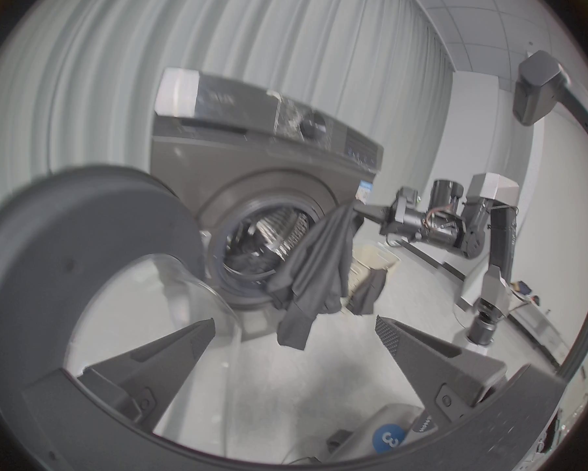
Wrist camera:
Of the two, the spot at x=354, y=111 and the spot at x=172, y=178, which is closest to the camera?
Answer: The spot at x=172, y=178
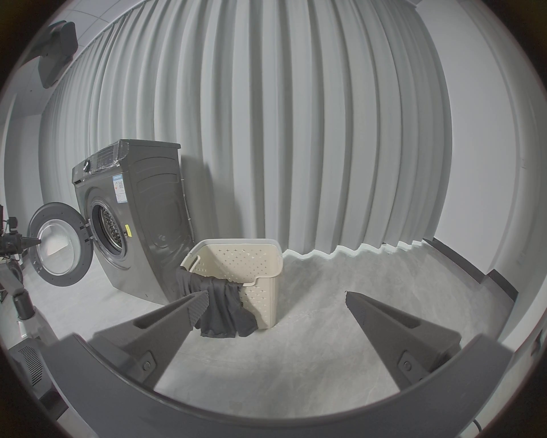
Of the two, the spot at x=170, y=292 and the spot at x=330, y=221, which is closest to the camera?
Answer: The spot at x=170, y=292
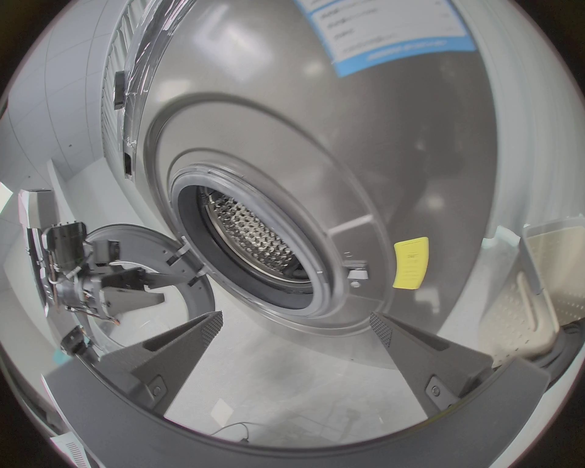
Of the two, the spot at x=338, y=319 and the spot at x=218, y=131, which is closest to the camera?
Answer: The spot at x=218, y=131
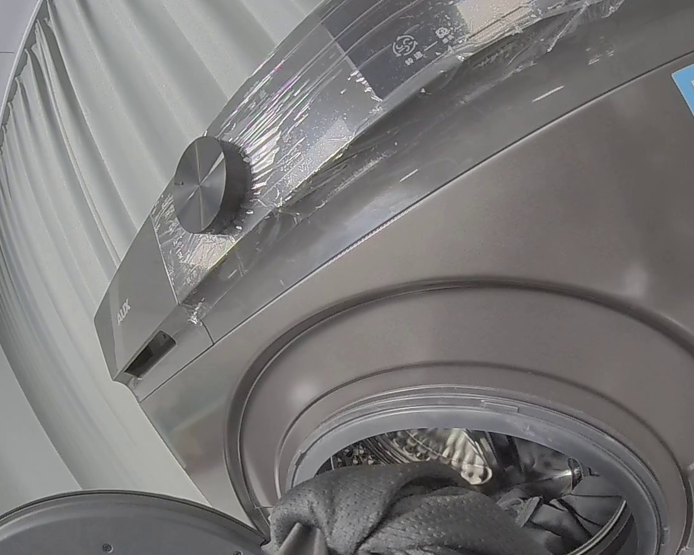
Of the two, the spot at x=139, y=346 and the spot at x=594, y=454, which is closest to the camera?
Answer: The spot at x=594, y=454
